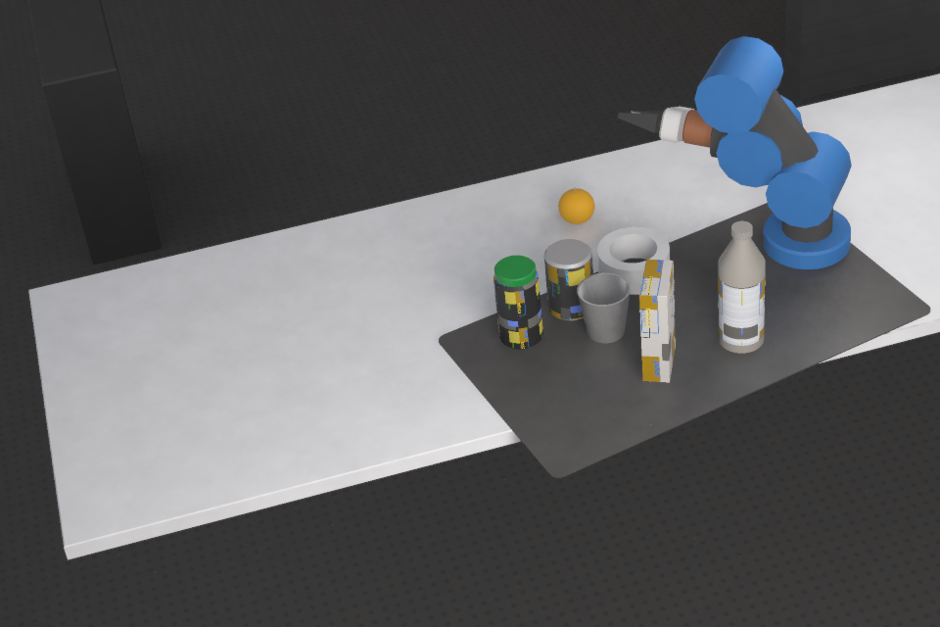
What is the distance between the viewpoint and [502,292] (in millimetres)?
2662

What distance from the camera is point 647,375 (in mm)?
2639

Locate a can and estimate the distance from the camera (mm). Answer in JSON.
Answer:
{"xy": [566, 276], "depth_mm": 2713}

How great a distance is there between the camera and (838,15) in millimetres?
4282

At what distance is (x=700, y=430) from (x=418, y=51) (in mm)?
1660

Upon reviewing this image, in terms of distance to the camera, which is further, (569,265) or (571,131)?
(571,131)

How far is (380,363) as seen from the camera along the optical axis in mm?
2738

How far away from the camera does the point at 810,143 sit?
274.5 cm

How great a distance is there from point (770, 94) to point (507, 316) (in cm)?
52.3

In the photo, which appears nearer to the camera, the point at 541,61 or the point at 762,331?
the point at 762,331

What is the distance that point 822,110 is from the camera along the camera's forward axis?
10.392 ft

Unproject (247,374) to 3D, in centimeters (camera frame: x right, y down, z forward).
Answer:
(-34.4, 9.5, 274.7)

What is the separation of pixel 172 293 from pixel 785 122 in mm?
1027

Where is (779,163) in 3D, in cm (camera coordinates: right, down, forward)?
(47.7, -23.1, 273.6)

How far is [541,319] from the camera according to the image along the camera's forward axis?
2.73 meters

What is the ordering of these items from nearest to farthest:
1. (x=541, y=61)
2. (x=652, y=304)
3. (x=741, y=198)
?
1. (x=652, y=304)
2. (x=741, y=198)
3. (x=541, y=61)

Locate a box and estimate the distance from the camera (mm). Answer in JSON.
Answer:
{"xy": [657, 320], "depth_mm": 2568}

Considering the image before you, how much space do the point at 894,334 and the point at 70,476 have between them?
1.25 m

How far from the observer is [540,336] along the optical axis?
2728 mm
